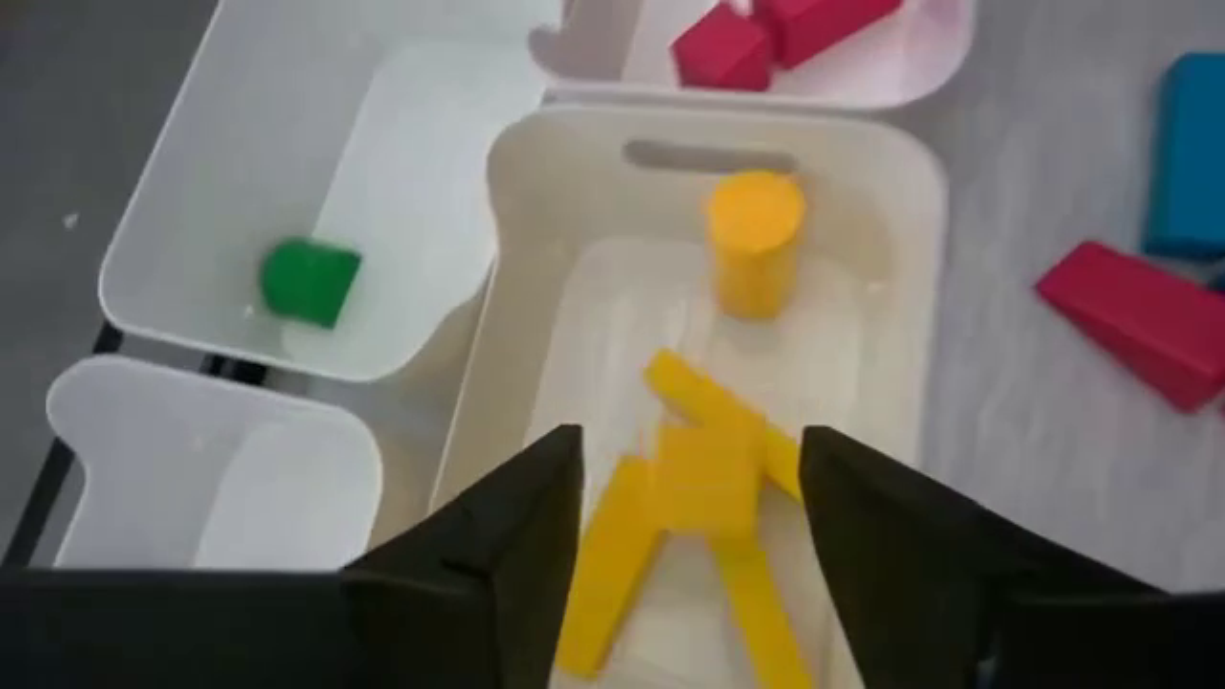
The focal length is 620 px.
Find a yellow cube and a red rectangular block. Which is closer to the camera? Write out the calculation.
Yellow cube: pixel (703, 488), depth: about 21.0 cm
Red rectangular block: pixel (814, 31), depth: about 25.6 cm
Comparison: 21.0 < 25.6
Closer: yellow cube
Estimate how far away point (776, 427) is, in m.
0.219
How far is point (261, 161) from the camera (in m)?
0.273
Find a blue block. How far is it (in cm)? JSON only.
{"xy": [1183, 232], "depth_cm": 21.2}
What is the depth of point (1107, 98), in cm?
24.5
